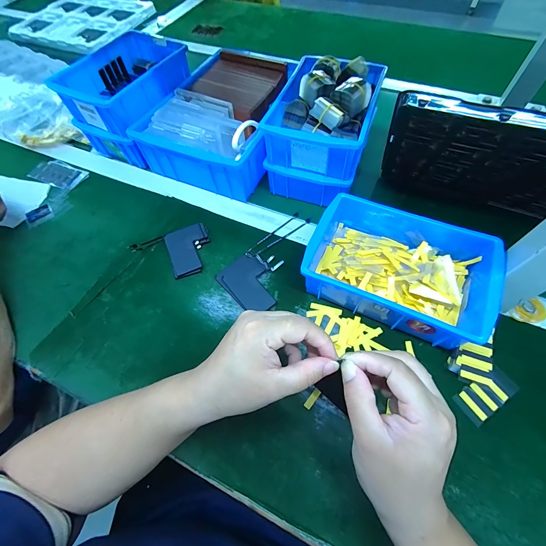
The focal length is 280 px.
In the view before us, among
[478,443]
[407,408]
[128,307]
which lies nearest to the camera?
[407,408]

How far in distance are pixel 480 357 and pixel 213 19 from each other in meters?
1.083

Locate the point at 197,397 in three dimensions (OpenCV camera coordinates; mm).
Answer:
(-56, 93, 207)

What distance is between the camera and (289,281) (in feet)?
1.243

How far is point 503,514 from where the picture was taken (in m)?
0.249

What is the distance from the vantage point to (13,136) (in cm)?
53.0

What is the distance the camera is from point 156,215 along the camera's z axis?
0.447 meters

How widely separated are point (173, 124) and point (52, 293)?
30.7 centimetres

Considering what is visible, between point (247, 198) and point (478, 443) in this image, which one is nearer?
point (478, 443)

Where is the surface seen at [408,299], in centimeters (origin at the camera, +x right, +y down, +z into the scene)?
(16.3, 3.2, 33.4)

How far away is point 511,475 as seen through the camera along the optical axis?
0.864 feet

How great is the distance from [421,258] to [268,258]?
202 millimetres

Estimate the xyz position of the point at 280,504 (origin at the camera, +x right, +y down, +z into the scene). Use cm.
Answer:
(0.7, 21.7, 26.0)

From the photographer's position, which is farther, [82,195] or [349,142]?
[82,195]

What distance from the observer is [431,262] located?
356 millimetres

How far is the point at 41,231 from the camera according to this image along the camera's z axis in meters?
0.444

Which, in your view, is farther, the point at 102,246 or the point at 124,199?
the point at 124,199

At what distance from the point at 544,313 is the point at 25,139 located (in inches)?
34.56

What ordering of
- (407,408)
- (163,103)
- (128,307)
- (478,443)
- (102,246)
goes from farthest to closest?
1. (163,103)
2. (102,246)
3. (128,307)
4. (478,443)
5. (407,408)

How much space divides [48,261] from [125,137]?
0.227m

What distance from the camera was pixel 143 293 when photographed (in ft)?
1.239

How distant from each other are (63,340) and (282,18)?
989mm

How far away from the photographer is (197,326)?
0.353 m
